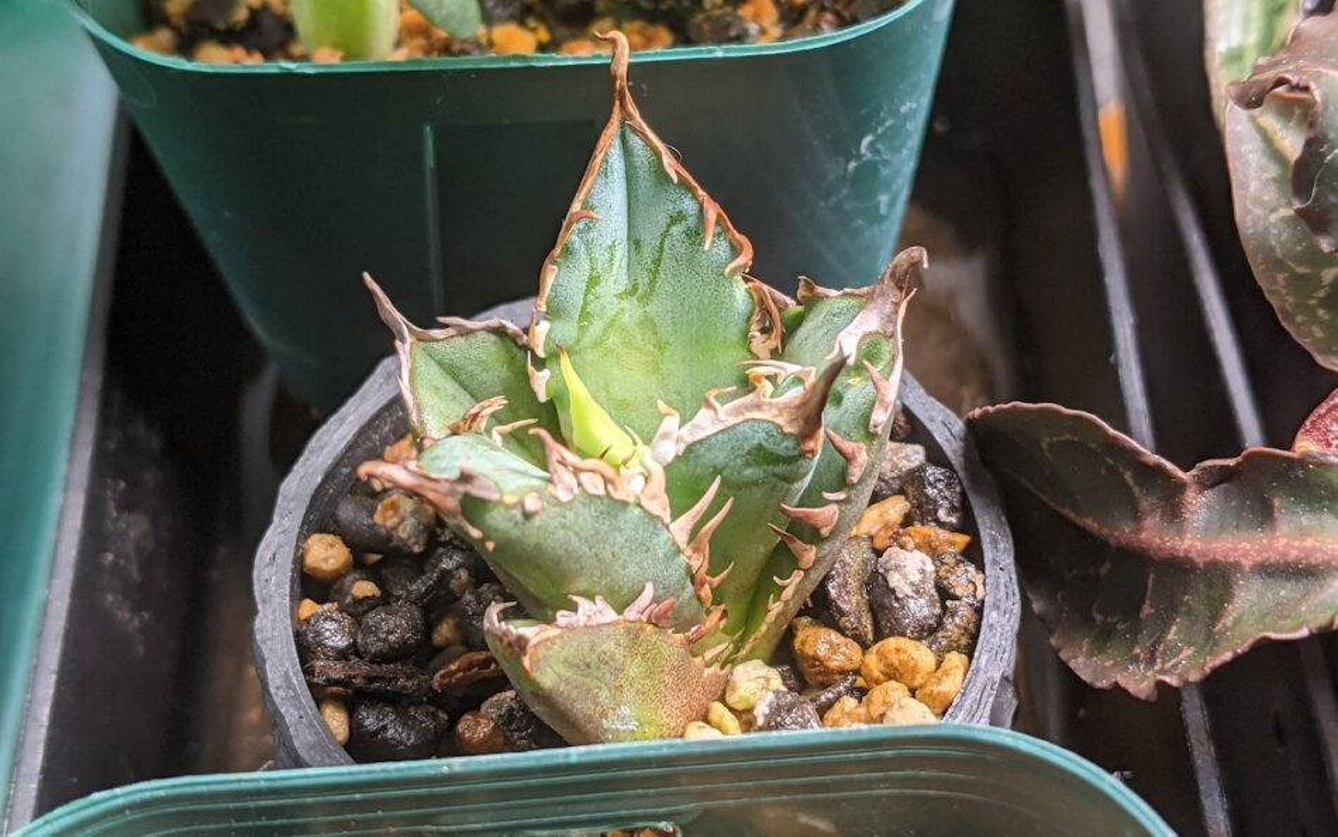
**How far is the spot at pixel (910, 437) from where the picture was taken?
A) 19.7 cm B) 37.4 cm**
A

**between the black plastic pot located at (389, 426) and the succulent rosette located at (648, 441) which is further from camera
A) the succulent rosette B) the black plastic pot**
B

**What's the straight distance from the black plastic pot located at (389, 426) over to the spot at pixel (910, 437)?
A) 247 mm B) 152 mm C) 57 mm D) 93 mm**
C

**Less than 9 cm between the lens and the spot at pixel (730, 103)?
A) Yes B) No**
B

